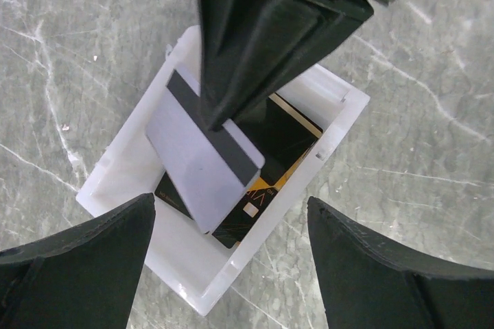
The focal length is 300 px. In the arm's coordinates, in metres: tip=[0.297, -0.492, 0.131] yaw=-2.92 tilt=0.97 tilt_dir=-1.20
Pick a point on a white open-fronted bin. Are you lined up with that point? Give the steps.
White open-fronted bin: at (197, 266)
Where the gripper would land if lowered straight down: (230, 201)
Gap right in the picture ~ -0.038 m
Gap up in the picture ~ -0.050 m
Picture right, in the arm's axes = (cos(yaw), sin(yaw)) = (cos(-2.92), sin(-2.92)) = (-0.976, -0.220)
Picture up, in the arm's axes = (-sin(yaw), cos(yaw)) = (0.220, -0.976)
Move = gap right * picture right + gap up * picture up = -0.038 * (-0.976, -0.220) + (-0.050) * (0.220, -0.976) = (0.026, 0.057) m
Goal = tip + move = (0.297, -0.492) + (0.026, 0.057) = (0.323, -0.435) m
Length of the move = sqrt(0.026**2 + 0.057**2) = 0.063 m
Lined up (within 0.02 m)? 0.063 >= 0.02, so no
